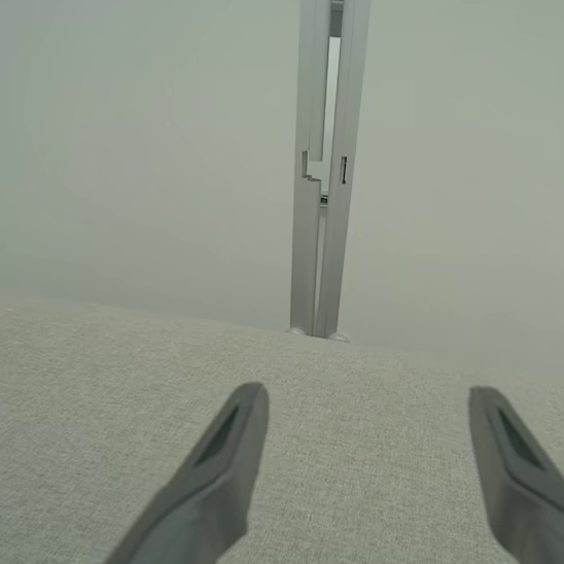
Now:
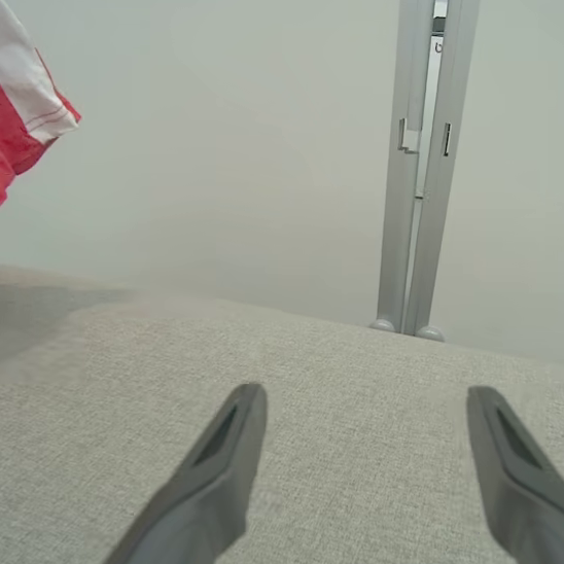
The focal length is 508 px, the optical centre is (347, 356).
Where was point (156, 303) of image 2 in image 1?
[83, 311]
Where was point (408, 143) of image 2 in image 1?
[311, 172]
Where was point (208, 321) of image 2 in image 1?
[132, 325]
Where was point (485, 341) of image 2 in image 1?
[386, 344]
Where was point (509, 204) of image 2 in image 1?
[400, 224]
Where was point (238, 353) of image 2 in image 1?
[159, 350]
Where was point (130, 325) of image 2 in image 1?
[59, 329]
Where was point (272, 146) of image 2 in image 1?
[188, 171]
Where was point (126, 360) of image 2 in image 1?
[58, 357]
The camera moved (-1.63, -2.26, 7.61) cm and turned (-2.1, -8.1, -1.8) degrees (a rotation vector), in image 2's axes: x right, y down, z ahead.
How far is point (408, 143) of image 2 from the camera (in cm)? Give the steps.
Match in image 1: (311, 172)
Lens distortion: small
Corrected for the turn = (311, 172) rotated by (2.1, 8.1, 1.8) degrees = (389, 151)
Shift in x = 389 - 408 = -19 px
Pixels from centre = 389 - 347 = 42 px
Depth = (focal length * move right - pixels from centre * move ahead) / shift = (508 * (-1.63) - 42 * 7.61) / (-19) = (-828.04 - 319.62) / (-19) = -1147.66 / (-19) = 60.4 cm
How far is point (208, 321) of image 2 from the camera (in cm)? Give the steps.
Match in image 1: (132, 325)
Lens distortion: small
Corrected for the turn = (132, 325) rotated by (2.1, 8.1, 1.8) degrees = (213, 303)
Shift in y = 303 - 321 = -18 px
Pixels from centre = 303 - 356 = -53 px
Depth = (focal length * move down - pixels from centre * move ahead) / shift = (508 * (-2.26) - (-53) * 7.61) / (-18) = (-1148.08 - (-403.33)) / (-18) = -744.75 / (-18) = 41.4 cm
